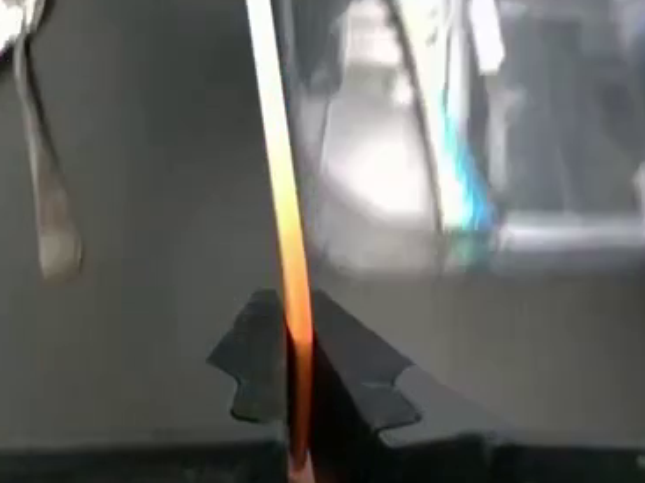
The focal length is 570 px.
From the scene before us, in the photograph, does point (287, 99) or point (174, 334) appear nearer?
point (174, 334)

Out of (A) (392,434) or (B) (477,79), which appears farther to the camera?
(B) (477,79)

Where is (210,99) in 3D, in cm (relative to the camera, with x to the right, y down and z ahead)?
(-5.0, -6.3, 24.7)

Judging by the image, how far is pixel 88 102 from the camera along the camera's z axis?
23.9 cm

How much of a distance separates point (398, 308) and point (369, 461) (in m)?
0.17

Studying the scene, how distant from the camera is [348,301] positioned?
230mm

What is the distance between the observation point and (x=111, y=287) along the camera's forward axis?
21.8 centimetres

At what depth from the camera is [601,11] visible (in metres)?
0.28

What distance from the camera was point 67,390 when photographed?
0.20 m

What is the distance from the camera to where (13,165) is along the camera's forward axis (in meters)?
0.23

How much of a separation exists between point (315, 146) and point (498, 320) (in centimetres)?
10.2

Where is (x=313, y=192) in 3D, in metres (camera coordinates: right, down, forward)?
(-0.005, -0.021, 0.241)

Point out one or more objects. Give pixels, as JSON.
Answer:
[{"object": "orange-handled utensil", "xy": [269, 150]}]

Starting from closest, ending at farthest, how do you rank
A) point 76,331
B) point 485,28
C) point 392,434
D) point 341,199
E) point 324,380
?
point 392,434
point 324,380
point 76,331
point 341,199
point 485,28

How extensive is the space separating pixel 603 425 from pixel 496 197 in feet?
0.31

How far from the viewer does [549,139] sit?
26.1 centimetres

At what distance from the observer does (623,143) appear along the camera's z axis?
26.5 cm

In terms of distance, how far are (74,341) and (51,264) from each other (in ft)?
0.11
